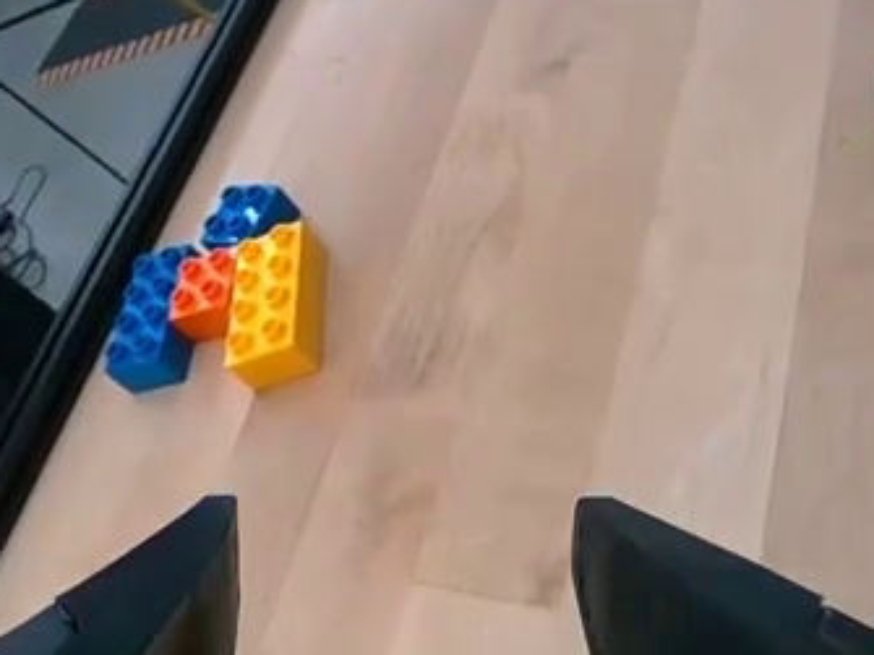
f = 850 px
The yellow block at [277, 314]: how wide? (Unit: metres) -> Close to 0.035 m.
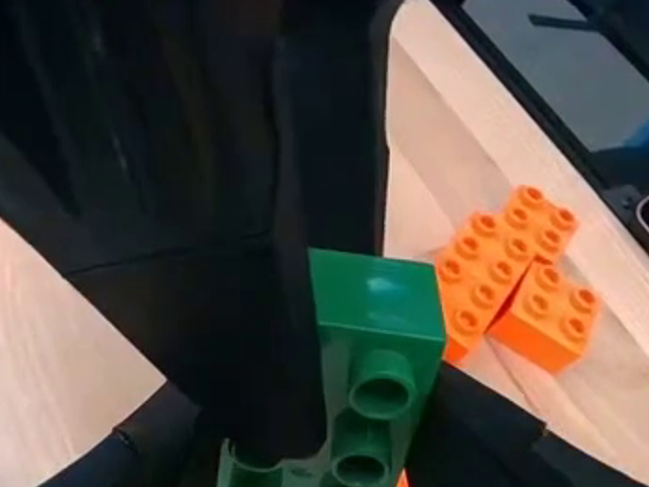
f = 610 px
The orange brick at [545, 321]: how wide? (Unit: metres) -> Close to 0.032 m.
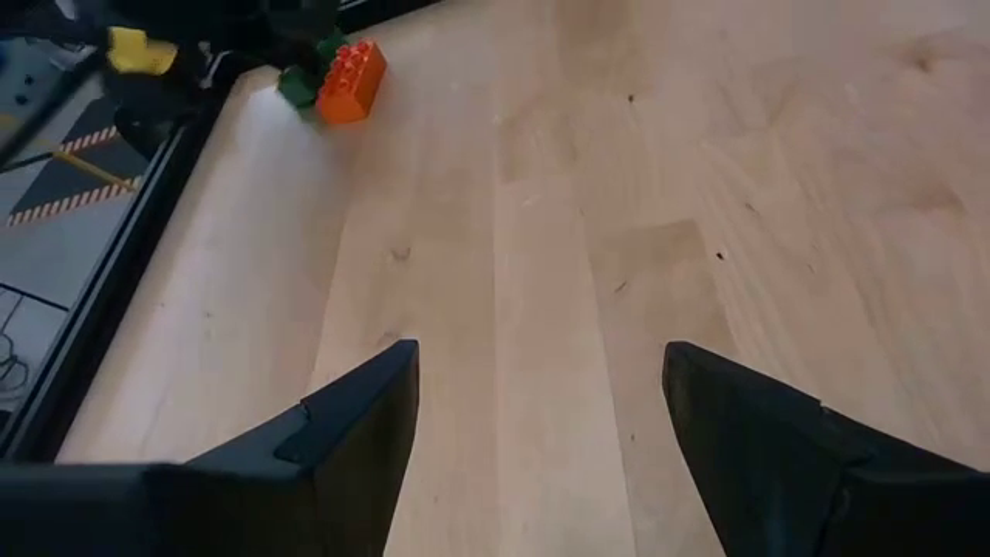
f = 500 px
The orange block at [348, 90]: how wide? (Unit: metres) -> Close to 0.036 m.
